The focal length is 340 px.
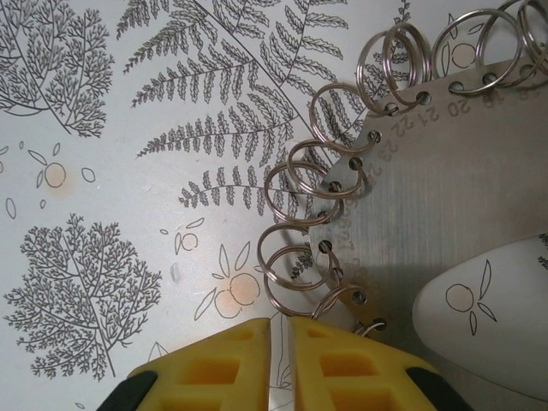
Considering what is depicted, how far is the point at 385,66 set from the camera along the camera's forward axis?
104mm

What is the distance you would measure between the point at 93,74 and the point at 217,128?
0.051 metres

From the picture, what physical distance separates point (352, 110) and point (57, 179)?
0.353 ft

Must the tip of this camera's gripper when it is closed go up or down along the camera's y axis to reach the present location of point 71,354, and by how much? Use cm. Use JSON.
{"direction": "down", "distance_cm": 1.9}

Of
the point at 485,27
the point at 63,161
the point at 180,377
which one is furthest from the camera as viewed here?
the point at 63,161

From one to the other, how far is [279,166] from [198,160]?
0.028 m

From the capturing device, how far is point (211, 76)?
0.113 m

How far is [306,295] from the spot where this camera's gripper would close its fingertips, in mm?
17

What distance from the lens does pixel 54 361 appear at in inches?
4.79

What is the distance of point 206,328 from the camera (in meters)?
0.113

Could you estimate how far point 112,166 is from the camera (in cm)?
11.8

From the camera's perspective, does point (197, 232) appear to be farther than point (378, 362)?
Yes

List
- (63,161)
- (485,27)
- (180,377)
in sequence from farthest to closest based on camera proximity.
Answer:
(63,161), (485,27), (180,377)

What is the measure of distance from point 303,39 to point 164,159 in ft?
0.200

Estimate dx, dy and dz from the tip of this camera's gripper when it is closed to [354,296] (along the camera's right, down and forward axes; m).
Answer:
(0.023, -0.007, 0.011)

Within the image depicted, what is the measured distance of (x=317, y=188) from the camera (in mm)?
107

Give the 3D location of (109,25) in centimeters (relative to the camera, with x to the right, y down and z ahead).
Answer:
(-6.0, -6.5, 11.9)

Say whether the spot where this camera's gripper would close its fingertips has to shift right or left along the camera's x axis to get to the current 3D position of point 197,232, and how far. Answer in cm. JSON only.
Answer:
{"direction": "left", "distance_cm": 2.8}

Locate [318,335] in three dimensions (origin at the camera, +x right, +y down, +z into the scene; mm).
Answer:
(10, 31, 80)

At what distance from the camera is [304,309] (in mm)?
107

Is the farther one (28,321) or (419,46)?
(28,321)

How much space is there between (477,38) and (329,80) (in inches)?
1.79

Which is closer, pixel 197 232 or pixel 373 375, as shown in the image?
pixel 373 375

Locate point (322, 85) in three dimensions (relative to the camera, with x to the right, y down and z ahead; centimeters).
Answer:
(1.5, -3.8, 10.7)

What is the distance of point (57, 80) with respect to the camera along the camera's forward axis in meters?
0.122

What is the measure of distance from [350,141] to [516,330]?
75mm

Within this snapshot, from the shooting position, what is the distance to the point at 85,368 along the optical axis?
0.393 feet
